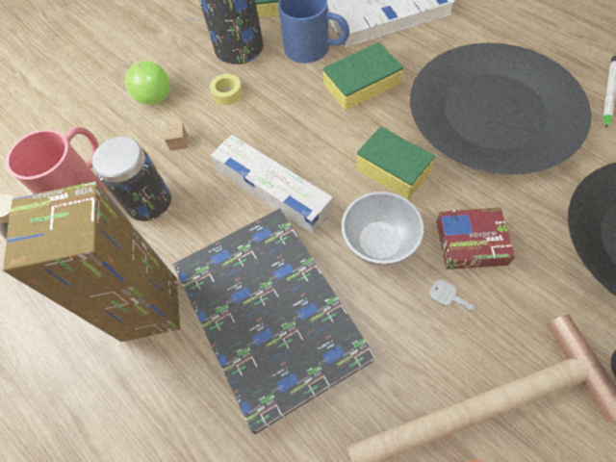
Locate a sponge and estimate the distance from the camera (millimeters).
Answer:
(395, 162), 604 millimeters

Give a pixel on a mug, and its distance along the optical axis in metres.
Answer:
[45,155], 0.622 metres

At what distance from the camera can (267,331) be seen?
527 mm

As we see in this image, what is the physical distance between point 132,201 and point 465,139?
465mm

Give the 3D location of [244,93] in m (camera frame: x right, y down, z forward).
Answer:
(-0.101, -0.219, 0.735)

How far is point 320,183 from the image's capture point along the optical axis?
645mm

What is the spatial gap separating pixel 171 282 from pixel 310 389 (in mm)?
212

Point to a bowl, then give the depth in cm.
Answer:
(382,228), 60.1 cm

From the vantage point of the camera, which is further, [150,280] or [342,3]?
[342,3]

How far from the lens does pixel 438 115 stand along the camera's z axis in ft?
2.23

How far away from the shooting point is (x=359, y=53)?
71.3cm

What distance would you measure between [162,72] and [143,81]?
33mm

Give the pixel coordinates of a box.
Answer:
(474, 239)

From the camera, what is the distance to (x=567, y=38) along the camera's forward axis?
2.448 ft

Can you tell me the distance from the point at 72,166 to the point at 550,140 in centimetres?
64.1

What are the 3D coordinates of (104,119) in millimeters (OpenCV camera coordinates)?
(-322, -176, 729)

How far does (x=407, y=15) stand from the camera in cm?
75.9

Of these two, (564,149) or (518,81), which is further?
(518,81)

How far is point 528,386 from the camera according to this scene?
0.48 metres

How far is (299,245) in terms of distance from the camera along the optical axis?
0.58 meters

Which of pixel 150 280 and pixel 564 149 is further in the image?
pixel 564 149
